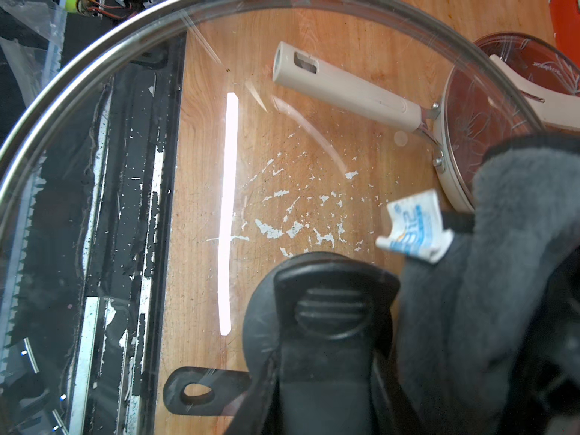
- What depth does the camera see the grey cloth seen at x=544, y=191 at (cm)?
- It's about 6.6 cm away.
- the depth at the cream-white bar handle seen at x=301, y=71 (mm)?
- It's 229 mm away.
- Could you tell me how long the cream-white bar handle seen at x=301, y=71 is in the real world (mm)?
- Around 173 mm, longest side.
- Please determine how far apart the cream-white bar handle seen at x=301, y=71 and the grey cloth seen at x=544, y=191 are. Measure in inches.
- Straight line: 8.5 in.
